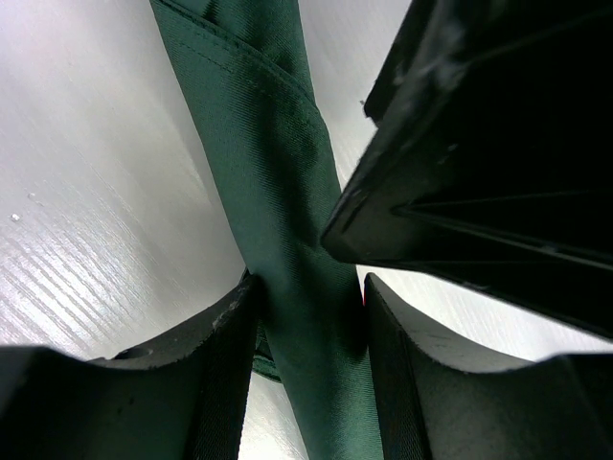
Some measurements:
Which is closer: point (390, 132), point (29, 215)? point (390, 132)
What is the depth value of point (82, 140)? Answer in millimeters. 120
Point (415, 310) is how far from the camera? Answer in millimeters. 106
Which has the larger distance to the camera, point (131, 147) or point (224, 363)? point (131, 147)
Camera distance of point (168, 163)? Answer in millimeters. 131
Estimate the true distance between point (390, 132) and point (224, 363). Answer in millimeters. 68
